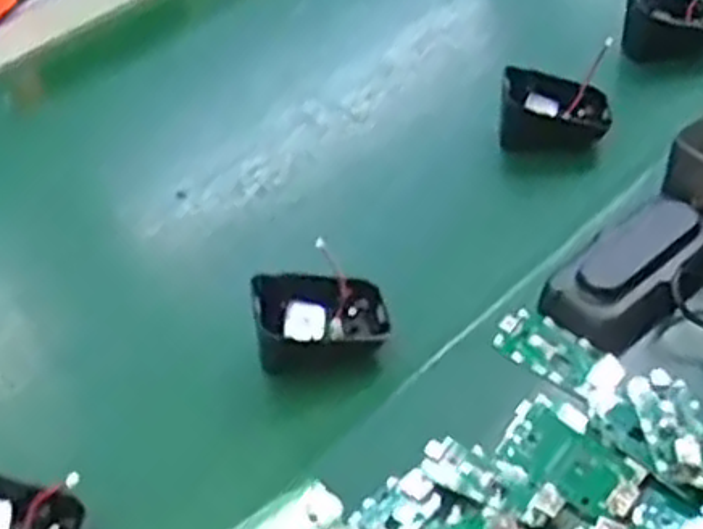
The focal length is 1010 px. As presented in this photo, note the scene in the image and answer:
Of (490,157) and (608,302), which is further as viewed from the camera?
(490,157)

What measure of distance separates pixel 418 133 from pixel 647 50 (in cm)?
18.2

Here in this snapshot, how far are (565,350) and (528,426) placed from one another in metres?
0.057

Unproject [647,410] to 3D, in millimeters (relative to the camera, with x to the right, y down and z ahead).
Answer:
(141, 69, 478)

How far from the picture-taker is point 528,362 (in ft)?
1.661

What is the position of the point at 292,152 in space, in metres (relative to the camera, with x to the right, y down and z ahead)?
(-0.037, -0.071, 0.647)

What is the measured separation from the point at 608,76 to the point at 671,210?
0.487 ft

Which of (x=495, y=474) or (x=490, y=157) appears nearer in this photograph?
(x=495, y=474)

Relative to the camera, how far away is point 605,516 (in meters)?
0.441

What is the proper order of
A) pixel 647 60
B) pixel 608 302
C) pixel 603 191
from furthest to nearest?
pixel 647 60 → pixel 603 191 → pixel 608 302

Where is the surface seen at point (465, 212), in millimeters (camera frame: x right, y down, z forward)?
(73, -34, 649)

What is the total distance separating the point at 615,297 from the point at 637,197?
3.37 inches

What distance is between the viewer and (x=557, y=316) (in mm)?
526

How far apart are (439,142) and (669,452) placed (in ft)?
0.881

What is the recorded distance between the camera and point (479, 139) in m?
0.656

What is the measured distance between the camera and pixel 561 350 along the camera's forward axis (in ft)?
1.676

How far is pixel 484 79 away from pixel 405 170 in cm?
9.4

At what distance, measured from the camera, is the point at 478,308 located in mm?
652

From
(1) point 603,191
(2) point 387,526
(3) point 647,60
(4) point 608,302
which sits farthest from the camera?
(3) point 647,60

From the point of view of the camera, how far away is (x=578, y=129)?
623mm

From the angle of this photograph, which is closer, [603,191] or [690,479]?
[690,479]

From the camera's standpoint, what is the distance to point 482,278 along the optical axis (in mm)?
649

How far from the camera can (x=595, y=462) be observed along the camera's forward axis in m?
0.459
